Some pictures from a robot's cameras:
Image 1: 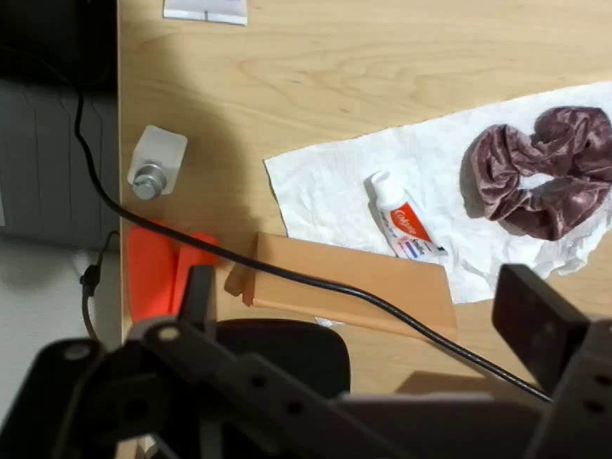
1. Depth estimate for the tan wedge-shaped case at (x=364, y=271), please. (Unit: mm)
419 millimetres
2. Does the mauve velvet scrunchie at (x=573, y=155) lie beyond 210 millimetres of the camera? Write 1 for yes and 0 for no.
1
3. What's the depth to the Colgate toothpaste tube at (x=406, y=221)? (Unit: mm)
408 millimetres
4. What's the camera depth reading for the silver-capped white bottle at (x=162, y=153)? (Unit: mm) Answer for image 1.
361 millimetres
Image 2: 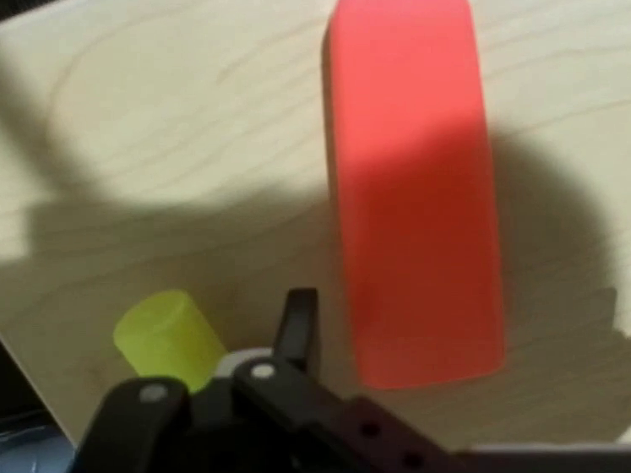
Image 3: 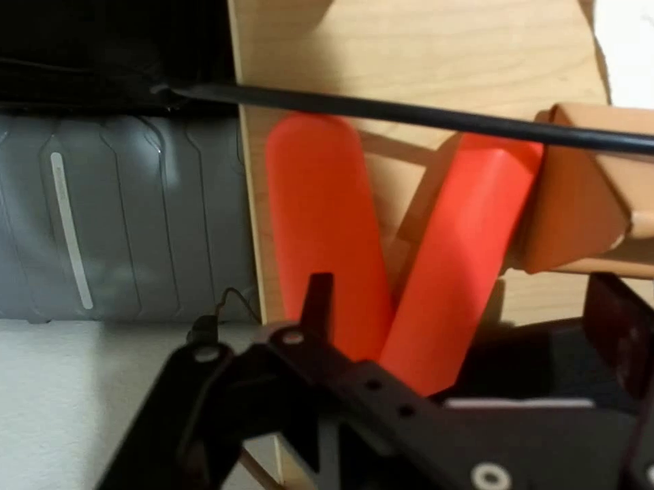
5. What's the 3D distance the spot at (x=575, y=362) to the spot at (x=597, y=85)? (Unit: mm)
114 millimetres
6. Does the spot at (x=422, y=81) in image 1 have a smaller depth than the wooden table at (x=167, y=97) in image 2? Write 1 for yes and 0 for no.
0
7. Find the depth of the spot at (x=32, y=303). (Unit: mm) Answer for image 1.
959 millimetres
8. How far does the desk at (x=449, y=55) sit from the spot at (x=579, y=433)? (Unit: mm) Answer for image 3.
135 millimetres
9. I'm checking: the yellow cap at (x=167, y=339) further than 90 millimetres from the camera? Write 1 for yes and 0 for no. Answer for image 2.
1
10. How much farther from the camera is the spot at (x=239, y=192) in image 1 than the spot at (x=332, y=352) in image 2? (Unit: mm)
212 millimetres
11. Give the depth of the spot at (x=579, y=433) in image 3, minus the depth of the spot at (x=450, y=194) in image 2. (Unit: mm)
-65 millimetres
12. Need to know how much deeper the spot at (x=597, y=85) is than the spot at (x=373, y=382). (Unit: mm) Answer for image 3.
85 millimetres
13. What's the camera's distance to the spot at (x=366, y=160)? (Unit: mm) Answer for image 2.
149 millimetres
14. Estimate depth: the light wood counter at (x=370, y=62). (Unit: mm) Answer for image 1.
358 millimetres
